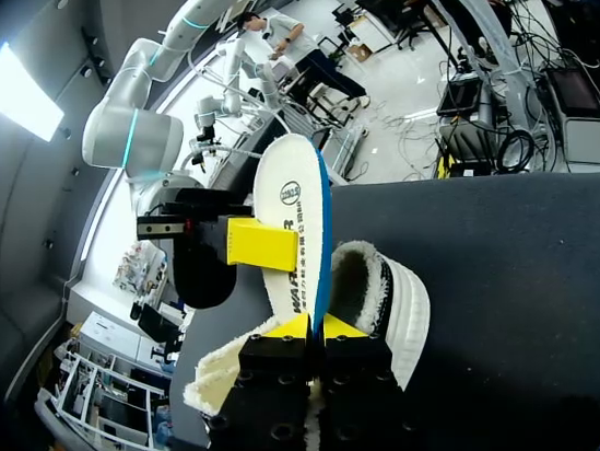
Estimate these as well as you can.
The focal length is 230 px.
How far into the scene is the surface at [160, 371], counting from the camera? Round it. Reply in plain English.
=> The camera is 2.6m from the surface at [160, 371].
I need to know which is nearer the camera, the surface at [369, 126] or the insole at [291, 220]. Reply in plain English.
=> The nearer one is the insole at [291, 220].
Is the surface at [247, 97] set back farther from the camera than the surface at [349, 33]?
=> No
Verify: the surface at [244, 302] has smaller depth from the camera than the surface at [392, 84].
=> Yes
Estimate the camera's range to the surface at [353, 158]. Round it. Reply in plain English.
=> That's 1.8m.
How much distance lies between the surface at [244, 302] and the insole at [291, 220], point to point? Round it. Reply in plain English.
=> Roughly 0.3m.
